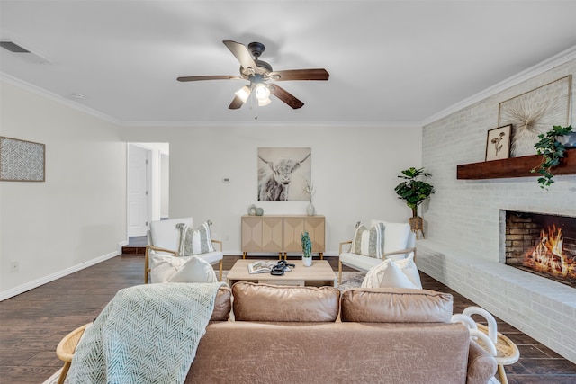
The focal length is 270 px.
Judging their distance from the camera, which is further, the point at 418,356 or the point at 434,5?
the point at 434,5

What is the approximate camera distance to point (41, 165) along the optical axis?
3.51 metres

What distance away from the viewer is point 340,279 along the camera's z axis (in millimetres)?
3561

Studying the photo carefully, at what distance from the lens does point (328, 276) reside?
283 centimetres

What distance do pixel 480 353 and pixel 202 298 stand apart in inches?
51.7

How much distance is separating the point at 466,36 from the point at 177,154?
4615mm

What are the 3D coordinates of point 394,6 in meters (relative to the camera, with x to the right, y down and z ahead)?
(0.72, -1.25, 1.83)

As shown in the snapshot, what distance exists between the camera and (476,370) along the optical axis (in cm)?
122

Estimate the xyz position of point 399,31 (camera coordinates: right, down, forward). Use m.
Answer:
(0.87, -1.25, 2.12)

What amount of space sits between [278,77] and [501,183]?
2.86 m

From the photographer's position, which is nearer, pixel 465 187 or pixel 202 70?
pixel 202 70

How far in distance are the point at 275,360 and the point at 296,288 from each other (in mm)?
335

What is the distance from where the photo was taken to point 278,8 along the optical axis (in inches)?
72.4

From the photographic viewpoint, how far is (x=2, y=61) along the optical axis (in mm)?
2682

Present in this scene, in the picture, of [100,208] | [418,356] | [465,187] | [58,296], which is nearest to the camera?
[418,356]

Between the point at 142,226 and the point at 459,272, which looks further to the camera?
the point at 142,226

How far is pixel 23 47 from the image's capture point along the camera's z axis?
7.74 ft

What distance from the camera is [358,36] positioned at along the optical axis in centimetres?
217

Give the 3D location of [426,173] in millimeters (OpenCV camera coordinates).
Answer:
(2481, -339, 4863)

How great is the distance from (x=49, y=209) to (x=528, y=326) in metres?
5.56

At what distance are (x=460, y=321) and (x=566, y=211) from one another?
6.47 feet

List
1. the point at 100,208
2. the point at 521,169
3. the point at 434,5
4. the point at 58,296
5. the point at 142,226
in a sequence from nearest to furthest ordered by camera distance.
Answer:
the point at 434,5, the point at 521,169, the point at 58,296, the point at 100,208, the point at 142,226

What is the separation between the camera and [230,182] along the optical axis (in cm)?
513
